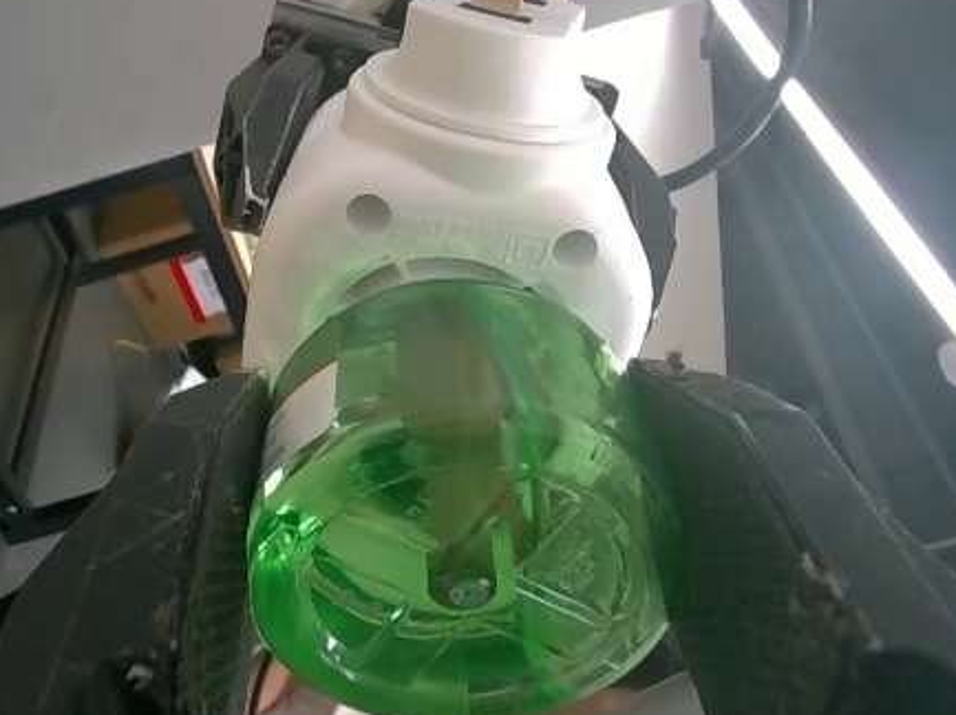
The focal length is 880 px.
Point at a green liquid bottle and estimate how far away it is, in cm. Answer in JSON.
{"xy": [462, 530], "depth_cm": 8.2}
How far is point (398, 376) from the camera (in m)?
0.083
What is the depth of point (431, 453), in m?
0.078
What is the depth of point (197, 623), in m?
0.065
